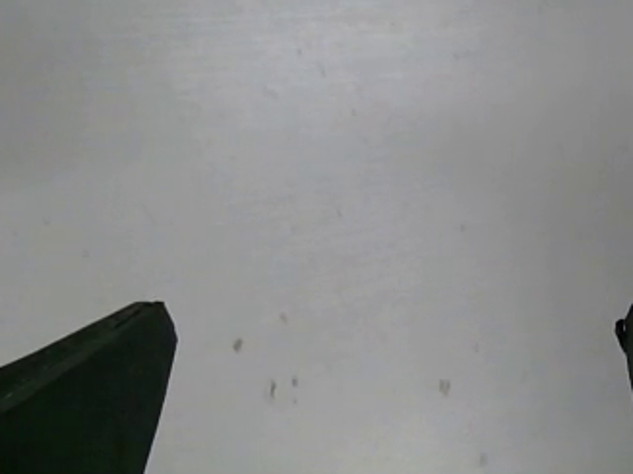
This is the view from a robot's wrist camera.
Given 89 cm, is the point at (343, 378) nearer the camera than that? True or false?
True
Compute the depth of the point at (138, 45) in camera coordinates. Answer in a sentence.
The camera is 35.7 cm from the point at (138, 45).
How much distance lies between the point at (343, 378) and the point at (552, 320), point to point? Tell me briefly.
Roughly 12.3 cm.
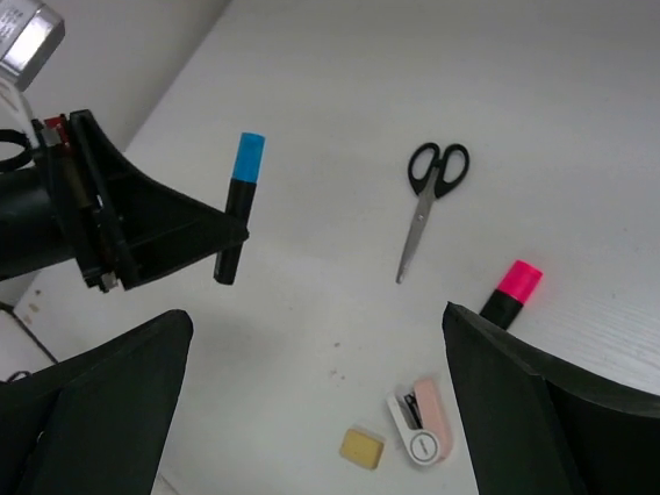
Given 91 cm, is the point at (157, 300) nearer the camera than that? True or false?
True
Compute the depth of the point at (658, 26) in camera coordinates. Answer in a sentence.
The camera is 44.3 cm from the point at (658, 26).
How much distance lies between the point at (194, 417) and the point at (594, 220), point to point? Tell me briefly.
Roughly 43.1 cm.
